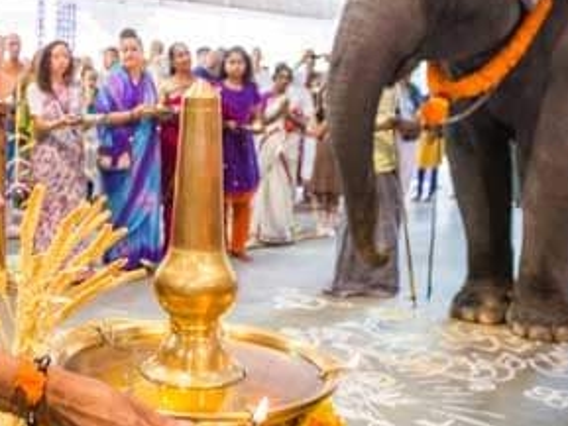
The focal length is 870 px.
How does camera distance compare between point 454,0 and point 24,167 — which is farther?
point 24,167

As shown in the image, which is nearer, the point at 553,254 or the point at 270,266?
the point at 553,254

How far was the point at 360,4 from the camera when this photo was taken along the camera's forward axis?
4.13m

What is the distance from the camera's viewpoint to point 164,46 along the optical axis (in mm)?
12400

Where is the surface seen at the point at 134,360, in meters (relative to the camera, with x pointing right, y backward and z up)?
(-0.26, -1.48, -0.25)

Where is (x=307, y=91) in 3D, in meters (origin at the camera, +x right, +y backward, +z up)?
(0.28, -10.50, 1.47)

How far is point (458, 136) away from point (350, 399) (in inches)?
82.6

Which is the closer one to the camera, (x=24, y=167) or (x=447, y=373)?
(x=447, y=373)

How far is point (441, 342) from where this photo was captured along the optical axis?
480 cm

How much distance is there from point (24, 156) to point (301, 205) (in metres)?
4.91

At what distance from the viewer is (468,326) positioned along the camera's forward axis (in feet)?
16.9

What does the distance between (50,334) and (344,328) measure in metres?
3.08

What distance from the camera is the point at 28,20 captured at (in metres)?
10.8

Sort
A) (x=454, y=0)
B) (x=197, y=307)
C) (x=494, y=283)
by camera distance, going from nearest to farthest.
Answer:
1. (x=197, y=307)
2. (x=454, y=0)
3. (x=494, y=283)

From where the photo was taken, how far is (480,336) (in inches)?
195

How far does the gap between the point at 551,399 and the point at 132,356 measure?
296 cm

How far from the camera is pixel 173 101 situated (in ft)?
21.4

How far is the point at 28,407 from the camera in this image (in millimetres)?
954

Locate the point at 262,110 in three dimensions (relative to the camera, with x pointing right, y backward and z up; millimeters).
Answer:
(-187, -7388, 872)

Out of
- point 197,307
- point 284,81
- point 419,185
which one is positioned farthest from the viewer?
point 419,185

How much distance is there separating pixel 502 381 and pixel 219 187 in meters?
3.19

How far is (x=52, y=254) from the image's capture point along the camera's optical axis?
169 cm

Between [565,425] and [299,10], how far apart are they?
12602 millimetres
